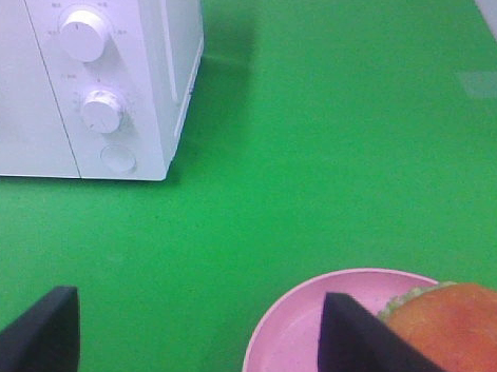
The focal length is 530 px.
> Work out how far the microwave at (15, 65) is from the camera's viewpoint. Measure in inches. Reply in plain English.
The camera is separated from the microwave at (15, 65) by 18.0 in.
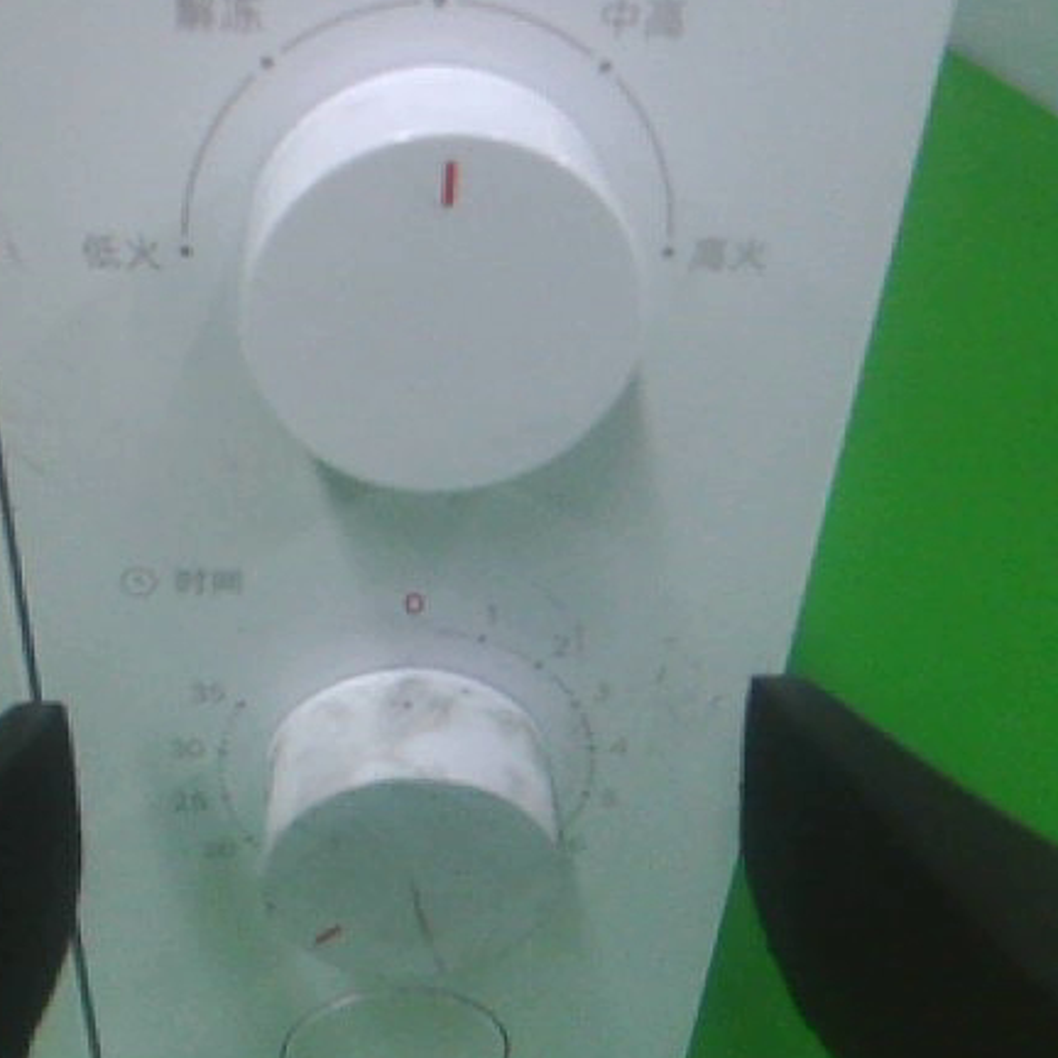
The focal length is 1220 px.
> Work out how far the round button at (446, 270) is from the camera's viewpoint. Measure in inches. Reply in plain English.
The camera is separated from the round button at (446, 270) by 4.2 in.
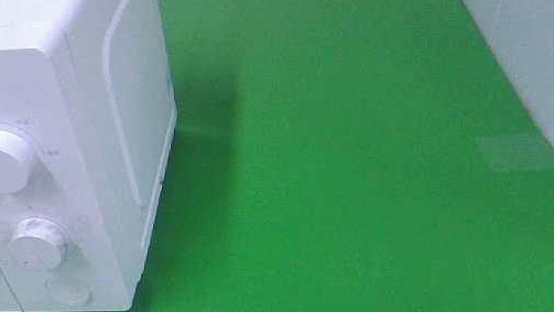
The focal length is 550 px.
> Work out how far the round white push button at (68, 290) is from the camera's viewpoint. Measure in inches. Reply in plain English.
The camera is separated from the round white push button at (68, 290) by 16.7 in.
